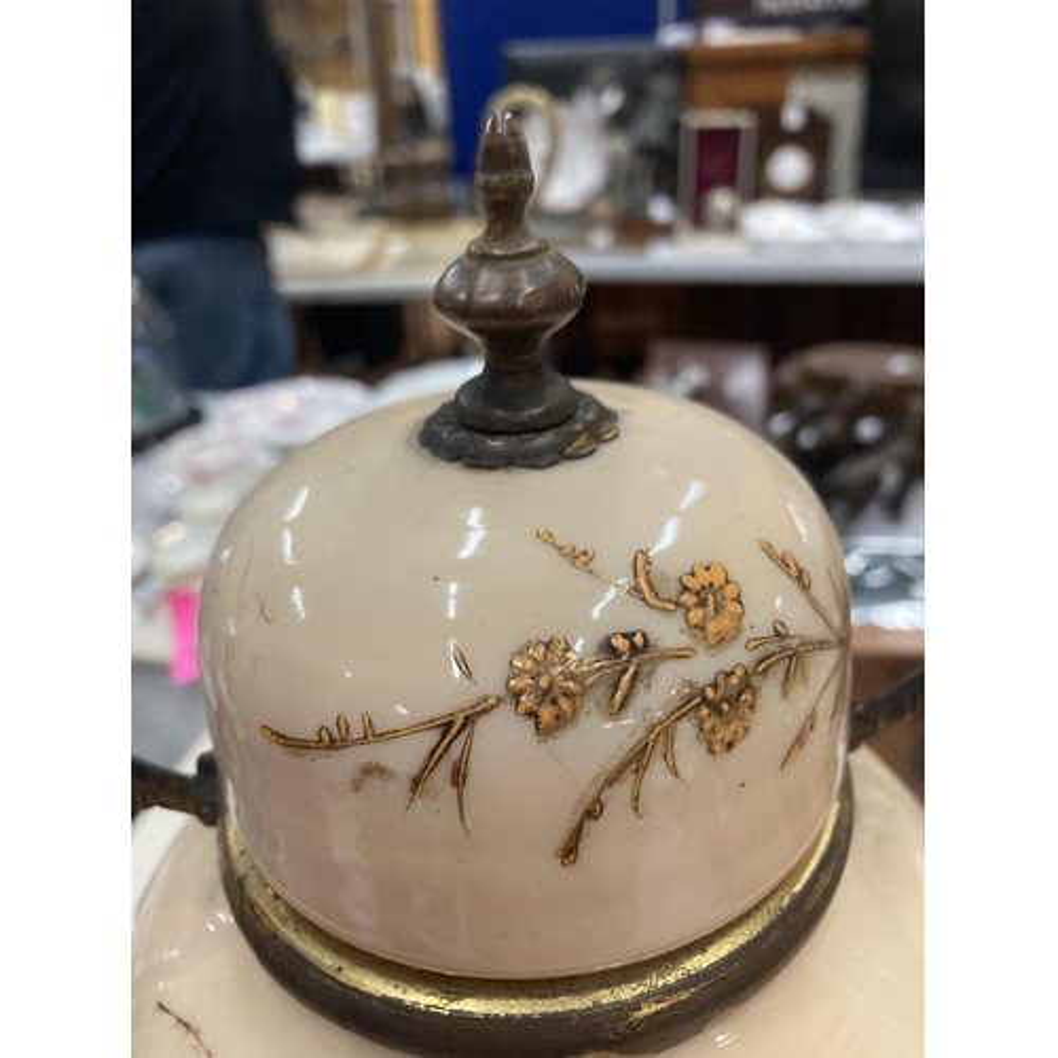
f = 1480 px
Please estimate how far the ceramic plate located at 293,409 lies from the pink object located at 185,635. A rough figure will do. Just about 29 cm.
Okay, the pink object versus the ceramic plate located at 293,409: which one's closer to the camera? Looks like the pink object.
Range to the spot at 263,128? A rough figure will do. Around 153 cm.
